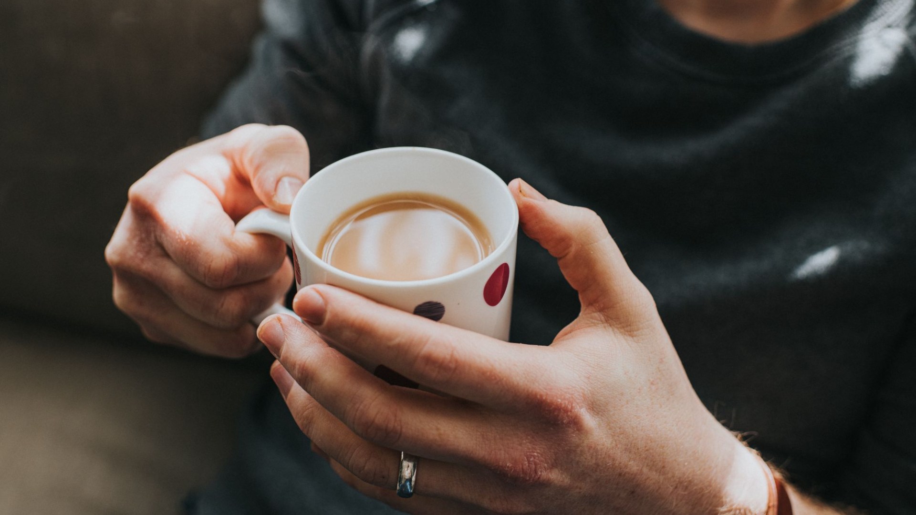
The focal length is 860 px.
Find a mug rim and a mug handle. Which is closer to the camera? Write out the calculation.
Mug rim: pixel (405, 282), depth ≈ 28.5 cm
Mug handle: pixel (275, 230), depth ≈ 33.2 cm
Compare the depths: 28.5 < 33.2
Answer: mug rim
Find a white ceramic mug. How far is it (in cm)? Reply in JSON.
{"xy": [407, 174], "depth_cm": 34.6}
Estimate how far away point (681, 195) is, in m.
0.444
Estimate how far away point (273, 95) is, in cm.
50.8
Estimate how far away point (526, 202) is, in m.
0.313
